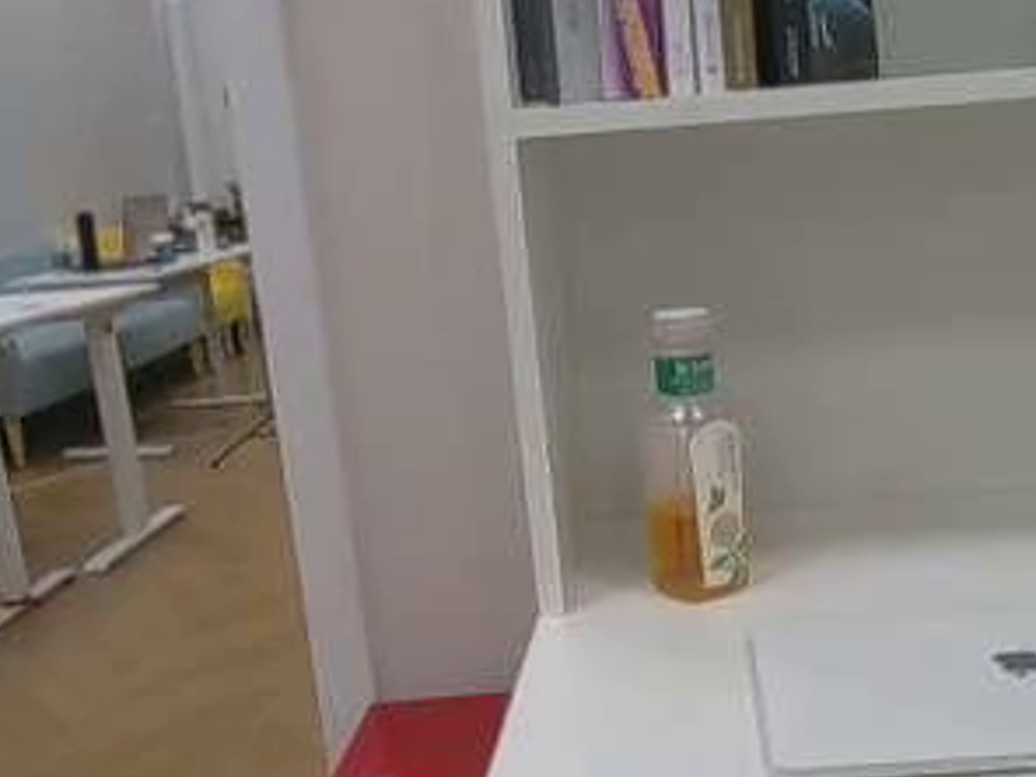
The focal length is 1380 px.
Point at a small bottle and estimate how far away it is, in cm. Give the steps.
Pixel: (694, 453)
Edge pixels: (684, 308), (702, 601)
Apparent size = sqrt((702 - 684)**2 + (601 - 308)**2) = 294 px
Real size ~ 20.1 cm
Depth = focal length * real size / apparent size = 1380 * 20.1 / 294 = 94.3 cm
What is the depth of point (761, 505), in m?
1.15
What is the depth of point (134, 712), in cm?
273.1
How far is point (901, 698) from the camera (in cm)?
74.9
